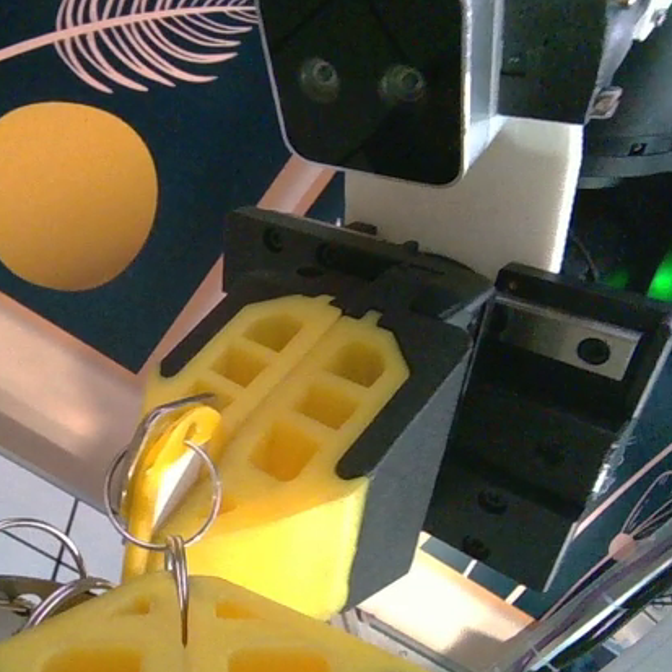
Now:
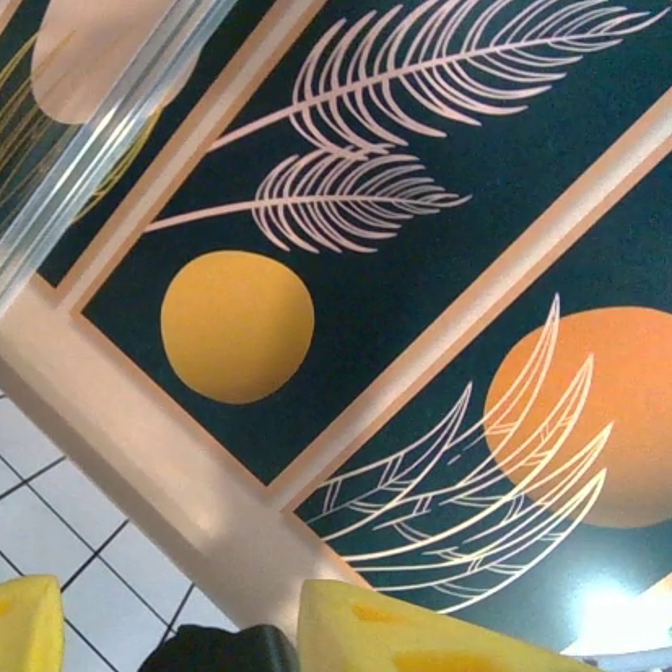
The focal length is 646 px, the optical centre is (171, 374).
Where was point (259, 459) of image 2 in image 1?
[123, 346]
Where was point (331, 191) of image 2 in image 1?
[149, 5]
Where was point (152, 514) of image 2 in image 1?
[17, 431]
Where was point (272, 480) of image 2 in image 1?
[142, 366]
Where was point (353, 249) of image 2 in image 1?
[189, 80]
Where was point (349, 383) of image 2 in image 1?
[207, 243]
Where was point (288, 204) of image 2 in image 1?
[99, 30]
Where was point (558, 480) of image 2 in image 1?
hidden
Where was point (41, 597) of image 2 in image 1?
on the gripper
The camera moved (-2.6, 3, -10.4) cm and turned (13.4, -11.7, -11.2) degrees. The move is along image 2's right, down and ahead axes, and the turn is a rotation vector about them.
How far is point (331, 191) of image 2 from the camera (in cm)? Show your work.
Same point in image 1: (149, 5)
Lens distortion: small
With the camera's turn undone = (149, 5) rotated by (-13.4, 11.7, 11.2) degrees = (331, 193)
Disparity in y = 193 - 191 = 2 px, too small to triangulate
Depth: about 69.0 cm
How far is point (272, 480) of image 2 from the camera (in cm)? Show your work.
Same point in image 1: (142, 366)
Lens distortion: small
With the camera's turn undone = (142, 366) rotated by (-13.4, 11.7, 11.2) degrees = (262, 527)
Disparity in y = 527 - 480 = 47 px
Pixels from centre = 527 - 374 = 153 px
Depth = (focal length * move down - pixels from centre * move ahead) / disparity = (646 * 3 - 153 * (-10.4)) / 47 = (1938 - (-1591.2)) / 47 = 3529.2 / 47 = 75.1 cm
